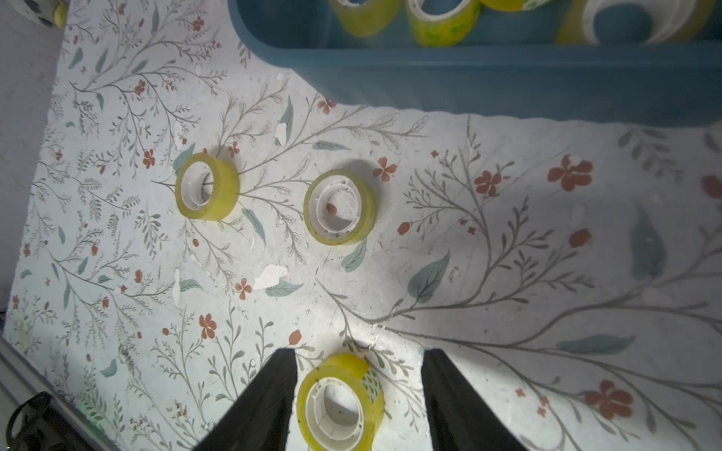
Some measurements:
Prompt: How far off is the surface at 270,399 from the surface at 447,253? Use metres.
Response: 0.106

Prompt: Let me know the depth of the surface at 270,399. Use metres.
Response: 0.071

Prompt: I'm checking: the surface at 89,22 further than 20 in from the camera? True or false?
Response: False.

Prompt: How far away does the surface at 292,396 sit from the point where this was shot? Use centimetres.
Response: 8.9

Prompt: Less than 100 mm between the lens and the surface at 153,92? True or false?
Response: False.

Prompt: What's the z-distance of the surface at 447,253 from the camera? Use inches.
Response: 5.5

